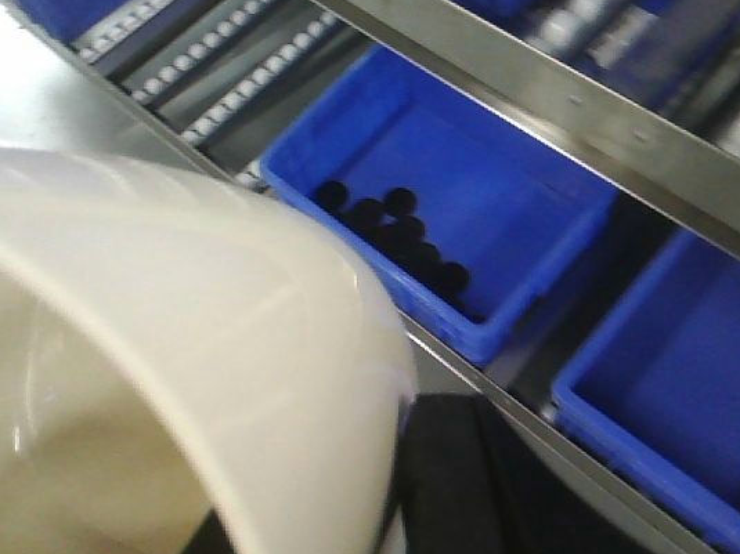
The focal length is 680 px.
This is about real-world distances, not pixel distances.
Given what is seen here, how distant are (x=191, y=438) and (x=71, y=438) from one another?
0.418 ft

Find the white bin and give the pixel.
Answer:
[141, 391]

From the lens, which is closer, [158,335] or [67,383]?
[158,335]

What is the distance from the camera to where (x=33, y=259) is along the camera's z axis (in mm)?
78

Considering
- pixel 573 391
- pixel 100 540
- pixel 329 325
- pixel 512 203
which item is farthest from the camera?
pixel 512 203

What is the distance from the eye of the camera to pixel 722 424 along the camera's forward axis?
0.91m

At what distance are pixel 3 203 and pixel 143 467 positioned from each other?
119mm

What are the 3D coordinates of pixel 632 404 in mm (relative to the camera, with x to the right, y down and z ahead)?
(358, 173, 940)

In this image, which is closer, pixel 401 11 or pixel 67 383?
pixel 67 383

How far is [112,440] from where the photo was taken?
0.18 m

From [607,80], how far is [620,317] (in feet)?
1.29

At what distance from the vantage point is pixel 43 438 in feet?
0.60

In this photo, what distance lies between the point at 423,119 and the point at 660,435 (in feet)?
1.98

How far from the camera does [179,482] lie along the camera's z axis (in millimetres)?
183

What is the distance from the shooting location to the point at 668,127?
449mm

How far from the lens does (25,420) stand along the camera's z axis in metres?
0.18

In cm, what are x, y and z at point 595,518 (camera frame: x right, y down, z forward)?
(2.8, 3.0, 8.6)

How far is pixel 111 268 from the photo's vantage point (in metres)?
0.08
